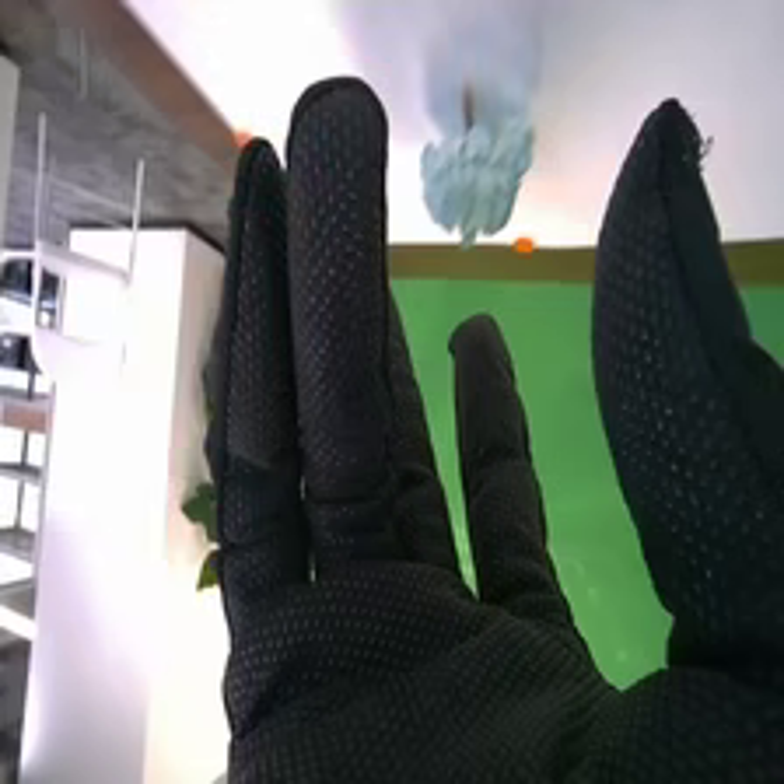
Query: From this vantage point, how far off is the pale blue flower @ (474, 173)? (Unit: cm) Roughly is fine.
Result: 15 cm.
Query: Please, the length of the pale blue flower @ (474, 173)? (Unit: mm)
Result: 37 mm.
